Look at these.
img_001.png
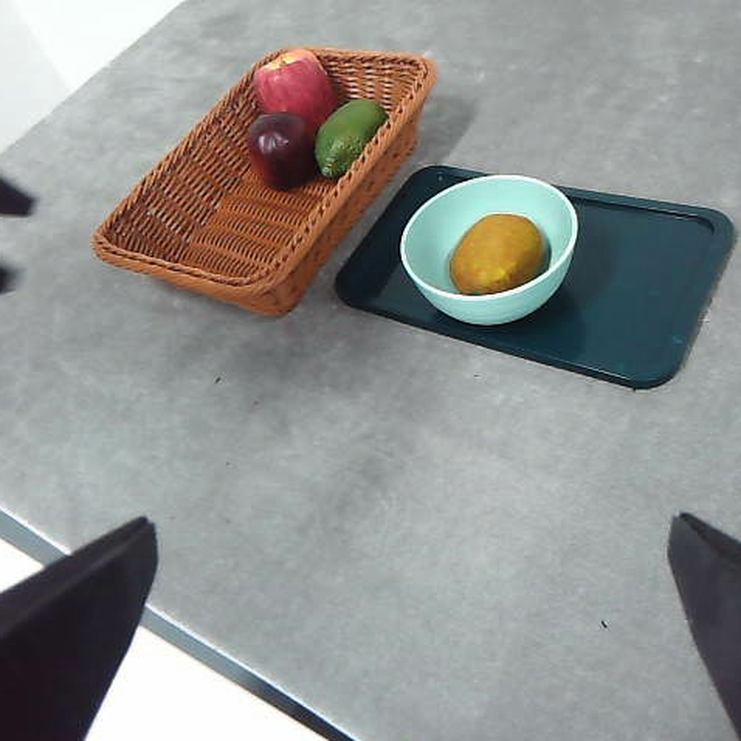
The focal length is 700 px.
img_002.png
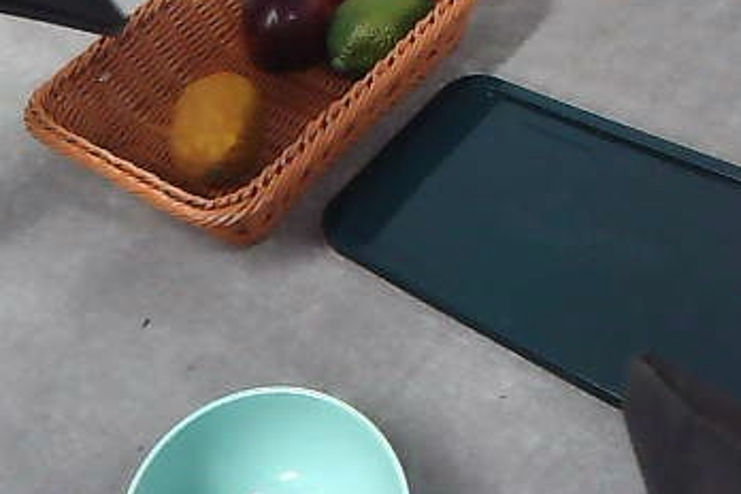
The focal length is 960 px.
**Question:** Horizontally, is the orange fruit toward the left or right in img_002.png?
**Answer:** Left

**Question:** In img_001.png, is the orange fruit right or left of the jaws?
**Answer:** Right

